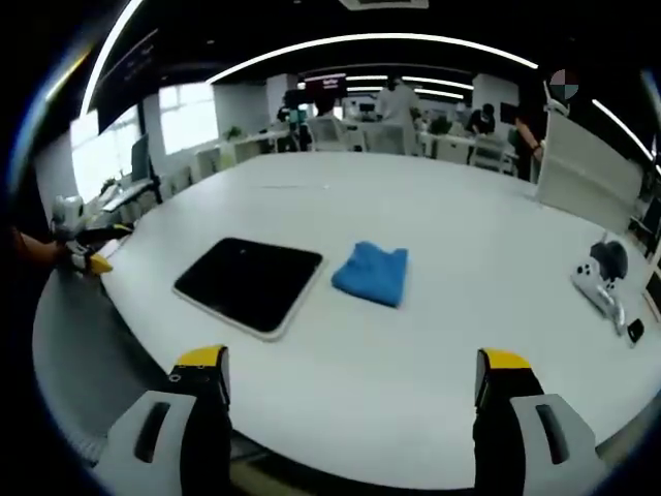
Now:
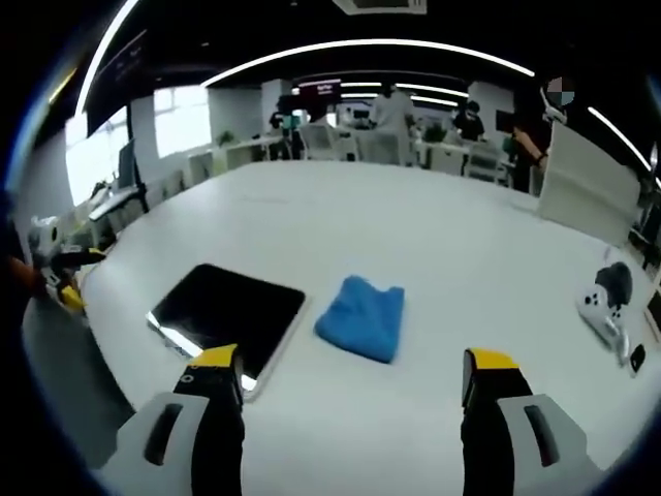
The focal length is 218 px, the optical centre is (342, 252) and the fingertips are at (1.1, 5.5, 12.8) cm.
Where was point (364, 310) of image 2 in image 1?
[373, 266]
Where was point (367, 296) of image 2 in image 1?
[375, 256]
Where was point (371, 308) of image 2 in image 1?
[379, 265]
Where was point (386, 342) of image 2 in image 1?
[393, 291]
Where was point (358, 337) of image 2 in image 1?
[368, 287]
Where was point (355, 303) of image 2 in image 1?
[365, 261]
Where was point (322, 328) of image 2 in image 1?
[337, 280]
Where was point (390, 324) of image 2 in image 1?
[396, 277]
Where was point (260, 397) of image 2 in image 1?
[284, 337]
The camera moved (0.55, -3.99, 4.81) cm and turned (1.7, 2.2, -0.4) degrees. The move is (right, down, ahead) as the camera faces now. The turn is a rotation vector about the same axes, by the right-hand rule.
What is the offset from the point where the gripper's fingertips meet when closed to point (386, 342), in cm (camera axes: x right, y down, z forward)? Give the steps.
Match in image 1: (393, 291)
Lens distortion: too large to triangulate
Depth ≈ 21.0 cm
Right of the camera ≈ 4.7 cm
Down from the camera ≈ 9.3 cm
From the fingertips = (right, down, depth) - fingertips = (4.7, 9.3, 21.0) - (1.1, 5.5, 12.8) = (3.6, 3.8, 8.2) cm
Would the fingertips close on that exact spot? no
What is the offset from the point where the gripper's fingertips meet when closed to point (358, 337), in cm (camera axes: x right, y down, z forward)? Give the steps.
Match in image 1: (368, 287)
Lens distortion: too large to triangulate
Depth ≈ 21.8 cm
Right of the camera ≈ 1.8 cm
Down from the camera ≈ 8.9 cm
From the fingertips = (right, down, depth) - fingertips = (1.8, 8.9, 21.8) - (1.1, 5.5, 12.8) = (0.7, 3.4, 9.0) cm
Would the fingertips close on that exact spot? no
